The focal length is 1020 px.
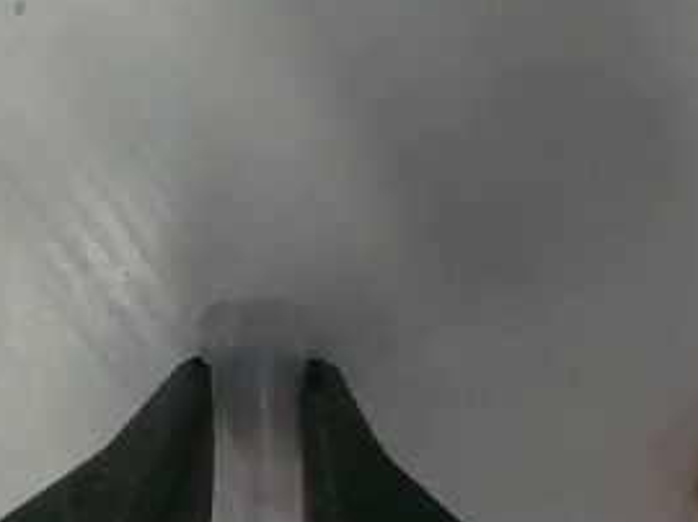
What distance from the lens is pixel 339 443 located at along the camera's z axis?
109 mm

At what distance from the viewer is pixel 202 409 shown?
4.91 inches

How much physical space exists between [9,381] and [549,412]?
80mm

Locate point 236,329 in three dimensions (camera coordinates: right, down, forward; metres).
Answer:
(-0.016, 0.010, 0.145)

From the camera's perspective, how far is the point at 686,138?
0.131 metres

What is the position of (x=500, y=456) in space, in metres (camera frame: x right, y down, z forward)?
(0.023, 0.030, 0.155)

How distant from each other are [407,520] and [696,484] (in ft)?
0.279

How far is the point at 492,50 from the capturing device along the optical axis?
125 mm

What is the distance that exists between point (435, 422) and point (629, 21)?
64 millimetres

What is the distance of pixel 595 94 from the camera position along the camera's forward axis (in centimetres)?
12.8

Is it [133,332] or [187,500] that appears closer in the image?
[187,500]

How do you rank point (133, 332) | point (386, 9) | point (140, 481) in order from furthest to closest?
point (133, 332), point (386, 9), point (140, 481)

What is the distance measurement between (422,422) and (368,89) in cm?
5.3

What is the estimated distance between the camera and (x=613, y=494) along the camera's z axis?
0.521 feet

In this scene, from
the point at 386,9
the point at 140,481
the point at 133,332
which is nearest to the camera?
the point at 140,481

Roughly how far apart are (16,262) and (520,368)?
0.240ft

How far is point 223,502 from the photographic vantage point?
160 mm

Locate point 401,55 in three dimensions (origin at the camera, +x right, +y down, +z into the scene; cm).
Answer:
(0.6, -2.5, 12.6)

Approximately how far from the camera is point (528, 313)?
14.3cm

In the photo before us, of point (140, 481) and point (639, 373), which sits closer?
point (140, 481)

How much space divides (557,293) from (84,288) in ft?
0.216

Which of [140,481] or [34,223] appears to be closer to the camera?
[140,481]

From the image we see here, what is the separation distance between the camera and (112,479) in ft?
0.319
